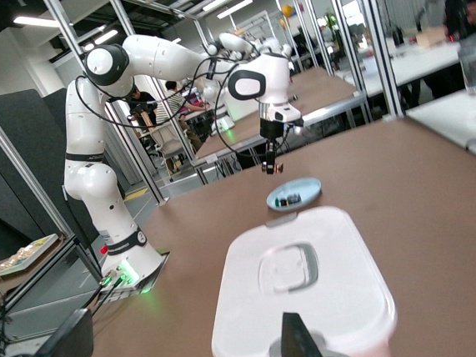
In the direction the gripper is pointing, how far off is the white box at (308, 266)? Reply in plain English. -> Counting only the direction the gripper points, the white box at (308, 266) is ahead of the jaw tips by 0.309 m.
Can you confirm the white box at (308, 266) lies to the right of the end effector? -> yes
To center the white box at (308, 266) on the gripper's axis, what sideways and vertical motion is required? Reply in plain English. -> To center the white box at (308, 266) on the tool axis, the gripper moves 0.158 m right and 0.074 m down.
